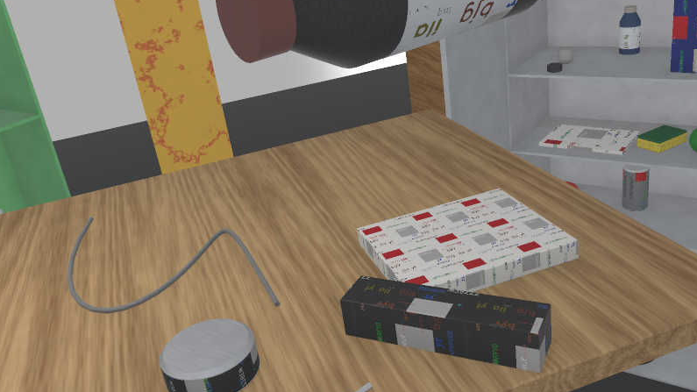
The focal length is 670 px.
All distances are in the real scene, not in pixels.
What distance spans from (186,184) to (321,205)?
265mm

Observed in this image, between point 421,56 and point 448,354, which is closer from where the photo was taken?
point 448,354

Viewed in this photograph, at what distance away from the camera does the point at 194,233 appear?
2.935 ft

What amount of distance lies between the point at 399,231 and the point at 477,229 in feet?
0.29

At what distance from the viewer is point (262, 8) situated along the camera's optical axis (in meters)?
0.20

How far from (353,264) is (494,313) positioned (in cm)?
22.6

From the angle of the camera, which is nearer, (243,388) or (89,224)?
(243,388)

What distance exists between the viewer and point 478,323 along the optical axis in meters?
0.56

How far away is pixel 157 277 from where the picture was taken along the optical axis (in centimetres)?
79.9

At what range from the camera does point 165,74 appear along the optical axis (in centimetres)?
274.2

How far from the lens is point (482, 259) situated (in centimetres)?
68.8

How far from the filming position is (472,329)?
1.858ft

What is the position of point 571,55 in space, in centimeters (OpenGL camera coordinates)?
(56.5, 35.6, -168.9)

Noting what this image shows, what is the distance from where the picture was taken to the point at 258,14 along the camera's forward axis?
204 millimetres

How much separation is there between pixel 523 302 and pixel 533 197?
0.974 feet

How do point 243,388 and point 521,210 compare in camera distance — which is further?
point 521,210

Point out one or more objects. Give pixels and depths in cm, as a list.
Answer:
- box (467, 243): 72.2 cm
- can (209, 361): 57.5 cm

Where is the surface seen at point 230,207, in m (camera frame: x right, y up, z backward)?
(-0.169, -0.016, -0.957)
